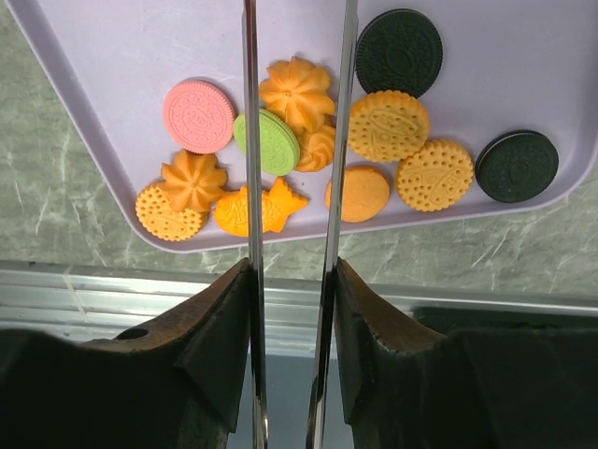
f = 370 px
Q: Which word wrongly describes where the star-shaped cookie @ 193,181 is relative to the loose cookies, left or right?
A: right
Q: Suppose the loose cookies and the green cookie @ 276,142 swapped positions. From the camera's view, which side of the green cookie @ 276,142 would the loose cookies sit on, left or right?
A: left
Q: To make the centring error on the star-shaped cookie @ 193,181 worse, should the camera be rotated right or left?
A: right
